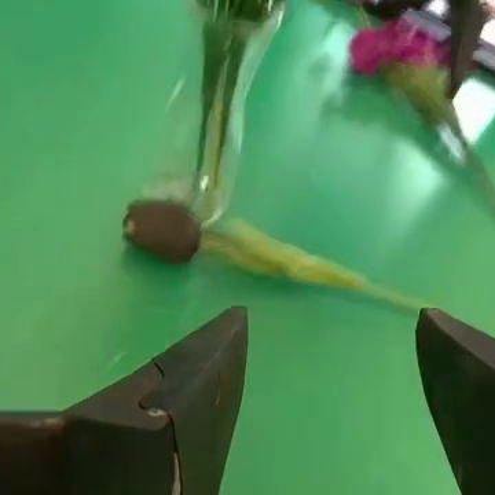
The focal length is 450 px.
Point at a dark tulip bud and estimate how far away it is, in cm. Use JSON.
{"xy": [161, 230], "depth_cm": 26.2}
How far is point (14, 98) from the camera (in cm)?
31.1
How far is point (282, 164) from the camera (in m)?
0.368
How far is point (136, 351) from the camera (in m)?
0.245
